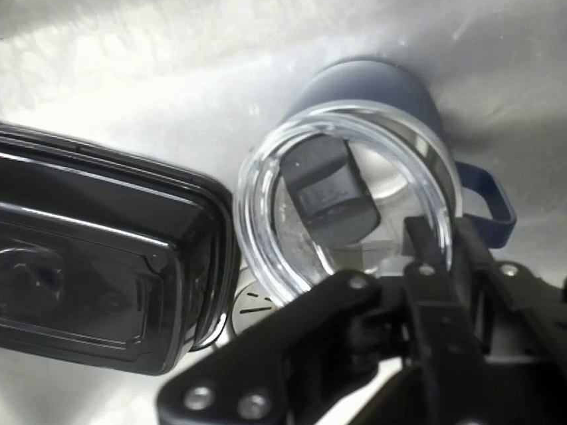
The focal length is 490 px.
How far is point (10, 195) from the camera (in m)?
0.270
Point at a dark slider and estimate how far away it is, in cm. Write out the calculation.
Location: (328, 190)
Endpoints: (304, 140), (352, 244)
Span in the image = √((352 − 304)² + (244 − 140)²) = 115 px
Physical span ≈ 4.6 cm
Distance from the camera = focal length × physical span / span in the image = 490 × 4.6 / 115 = 19.6 cm
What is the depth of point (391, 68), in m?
0.261
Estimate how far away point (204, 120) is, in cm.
29.1
